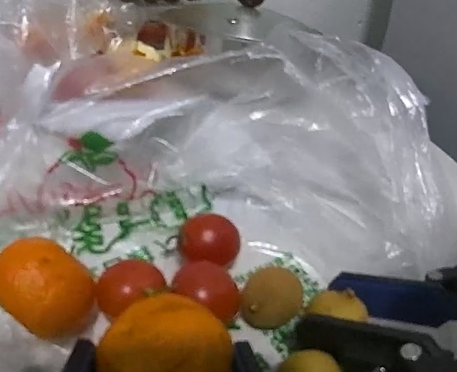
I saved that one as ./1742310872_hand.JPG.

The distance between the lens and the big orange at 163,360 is 9 cm.
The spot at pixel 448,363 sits 8 cm from the camera.
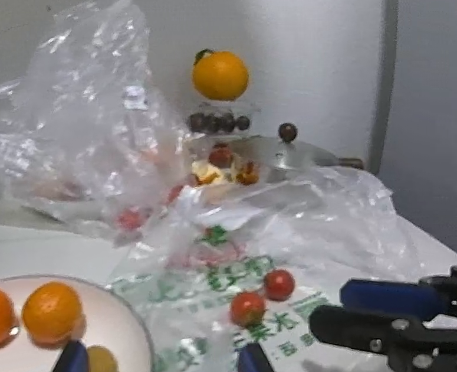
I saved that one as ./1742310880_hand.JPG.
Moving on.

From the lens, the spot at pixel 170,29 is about 65 cm away.
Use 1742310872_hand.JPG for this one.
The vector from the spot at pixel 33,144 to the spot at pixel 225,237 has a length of 10 cm.
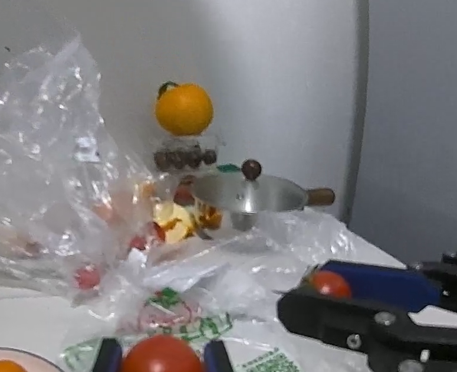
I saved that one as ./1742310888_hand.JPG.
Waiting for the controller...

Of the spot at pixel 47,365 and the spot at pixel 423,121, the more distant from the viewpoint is the spot at pixel 423,121.
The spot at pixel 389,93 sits 63 cm from the camera.
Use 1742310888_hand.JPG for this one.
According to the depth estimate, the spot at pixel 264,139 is 84 cm from the camera.
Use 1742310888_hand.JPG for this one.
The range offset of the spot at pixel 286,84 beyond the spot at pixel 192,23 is 16 cm.
